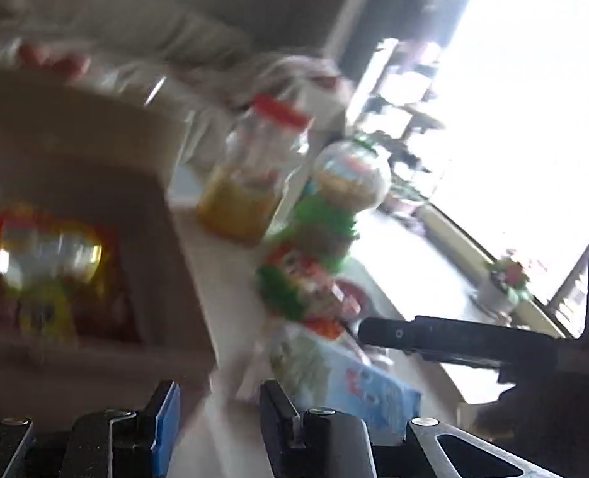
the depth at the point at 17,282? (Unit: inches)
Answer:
approximately 9.1 in
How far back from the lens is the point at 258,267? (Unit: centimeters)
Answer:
approximately 44.8 cm
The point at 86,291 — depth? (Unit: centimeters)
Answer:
approximately 26.1 cm
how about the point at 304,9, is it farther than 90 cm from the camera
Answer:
yes
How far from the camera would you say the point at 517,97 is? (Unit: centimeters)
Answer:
approximately 287.7 cm
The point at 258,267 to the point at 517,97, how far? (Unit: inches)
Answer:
approximately 120.8 in
